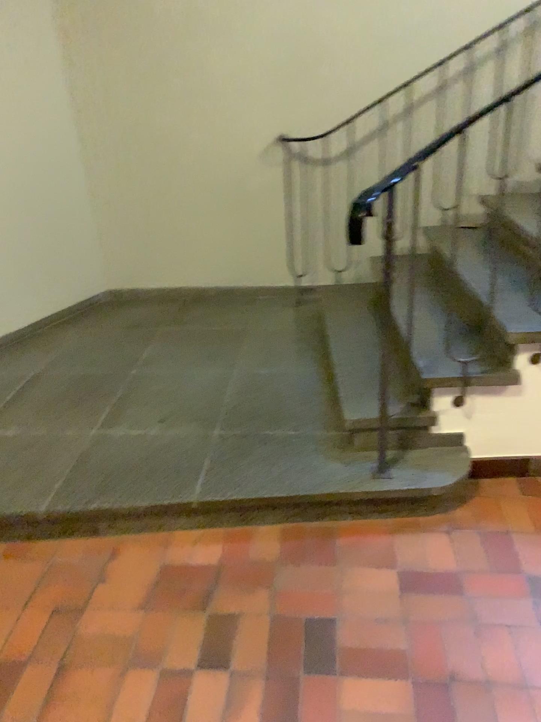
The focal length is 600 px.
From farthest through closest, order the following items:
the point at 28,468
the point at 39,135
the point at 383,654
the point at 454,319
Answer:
1. the point at 39,135
2. the point at 454,319
3. the point at 28,468
4. the point at 383,654

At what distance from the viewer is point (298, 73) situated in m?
3.54

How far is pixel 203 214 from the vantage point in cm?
395

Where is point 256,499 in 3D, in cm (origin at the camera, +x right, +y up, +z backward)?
(-5, -54, -223)

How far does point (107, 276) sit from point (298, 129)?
163cm

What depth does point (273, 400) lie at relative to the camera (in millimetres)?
2797

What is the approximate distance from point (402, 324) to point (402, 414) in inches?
17.5

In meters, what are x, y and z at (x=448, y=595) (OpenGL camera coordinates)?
(0.57, -0.77, -1.91)

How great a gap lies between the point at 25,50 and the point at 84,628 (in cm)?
310

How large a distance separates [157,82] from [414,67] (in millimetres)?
1519

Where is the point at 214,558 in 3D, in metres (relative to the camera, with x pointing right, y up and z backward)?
(-0.19, -0.73, -2.12)

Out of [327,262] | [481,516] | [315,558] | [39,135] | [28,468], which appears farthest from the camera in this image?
[327,262]

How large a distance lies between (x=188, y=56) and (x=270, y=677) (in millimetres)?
3286

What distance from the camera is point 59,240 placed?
12.6 feet

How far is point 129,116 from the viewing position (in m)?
3.73

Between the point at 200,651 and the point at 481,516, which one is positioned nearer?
the point at 200,651

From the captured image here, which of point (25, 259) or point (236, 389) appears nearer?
point (236, 389)

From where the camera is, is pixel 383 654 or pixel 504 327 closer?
pixel 383 654

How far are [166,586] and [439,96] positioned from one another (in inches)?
120

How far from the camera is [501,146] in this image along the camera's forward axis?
11.8 feet

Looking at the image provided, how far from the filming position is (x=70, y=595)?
2.02 meters

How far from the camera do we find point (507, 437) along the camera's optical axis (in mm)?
2391

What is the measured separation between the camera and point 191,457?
7.99 feet
